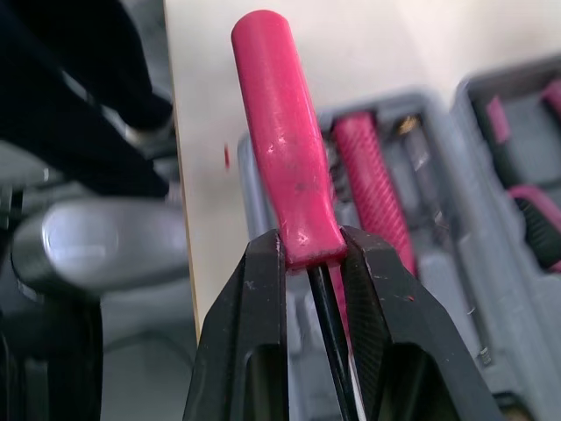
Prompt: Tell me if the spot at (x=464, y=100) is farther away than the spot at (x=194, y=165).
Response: no

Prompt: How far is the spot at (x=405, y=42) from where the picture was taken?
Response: roughly 8.4 inches

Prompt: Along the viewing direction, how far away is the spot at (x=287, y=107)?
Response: roughly 4.0 inches

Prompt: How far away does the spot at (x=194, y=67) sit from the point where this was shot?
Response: roughly 9.8 inches

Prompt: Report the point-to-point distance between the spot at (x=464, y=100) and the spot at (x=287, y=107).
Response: roughly 5.3 inches

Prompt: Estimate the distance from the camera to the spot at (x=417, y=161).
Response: roughly 7.3 inches

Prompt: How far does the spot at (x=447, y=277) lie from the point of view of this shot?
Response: roughly 6.4 inches

